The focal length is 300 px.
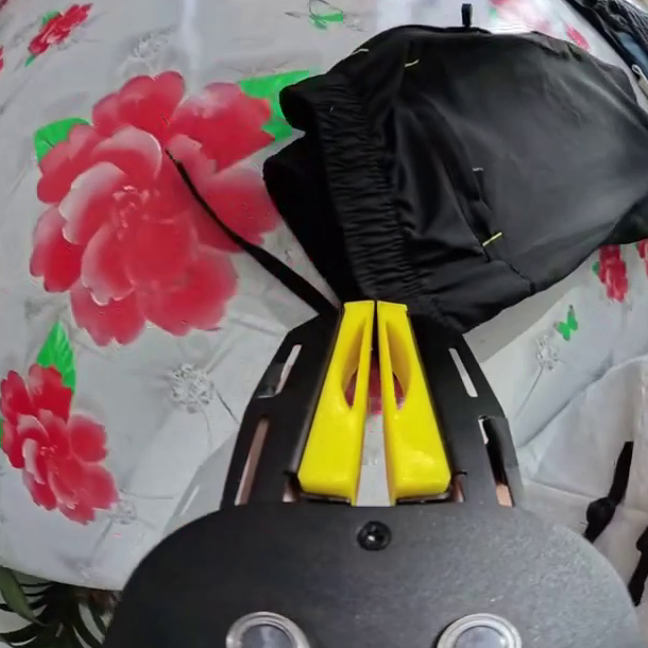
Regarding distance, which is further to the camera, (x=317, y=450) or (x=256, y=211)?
(x=256, y=211)

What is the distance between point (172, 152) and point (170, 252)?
0.223 ft

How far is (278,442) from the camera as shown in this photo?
0.072 m

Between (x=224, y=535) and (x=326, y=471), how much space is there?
0.089 ft

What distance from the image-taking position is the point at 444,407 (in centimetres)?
7.4

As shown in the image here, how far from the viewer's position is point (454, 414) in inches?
2.82

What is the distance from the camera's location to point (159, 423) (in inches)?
7.03

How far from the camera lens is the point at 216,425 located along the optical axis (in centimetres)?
18.4

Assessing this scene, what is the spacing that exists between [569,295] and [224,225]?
306mm

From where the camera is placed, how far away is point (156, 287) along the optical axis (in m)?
0.175

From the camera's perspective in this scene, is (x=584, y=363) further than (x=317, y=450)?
Yes

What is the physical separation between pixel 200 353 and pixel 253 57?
21.7 centimetres

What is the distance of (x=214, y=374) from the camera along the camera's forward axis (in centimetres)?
18.3

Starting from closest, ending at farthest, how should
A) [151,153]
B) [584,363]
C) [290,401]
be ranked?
[290,401] → [151,153] → [584,363]

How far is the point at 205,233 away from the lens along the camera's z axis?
0.580 ft

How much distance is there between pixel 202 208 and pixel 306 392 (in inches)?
5.83

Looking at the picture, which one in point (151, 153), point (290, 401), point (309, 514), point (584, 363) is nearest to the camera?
point (309, 514)

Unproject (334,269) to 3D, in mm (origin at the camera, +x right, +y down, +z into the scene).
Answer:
(6, -34, 185)

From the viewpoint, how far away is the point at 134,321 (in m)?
0.174

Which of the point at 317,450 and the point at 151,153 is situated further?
the point at 151,153

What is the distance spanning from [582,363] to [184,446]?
0.357 meters

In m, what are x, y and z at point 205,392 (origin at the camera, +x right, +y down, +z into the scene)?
(-0.076, 0.043, 0.182)

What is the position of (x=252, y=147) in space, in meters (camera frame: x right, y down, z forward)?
(-0.052, -0.115, 0.176)
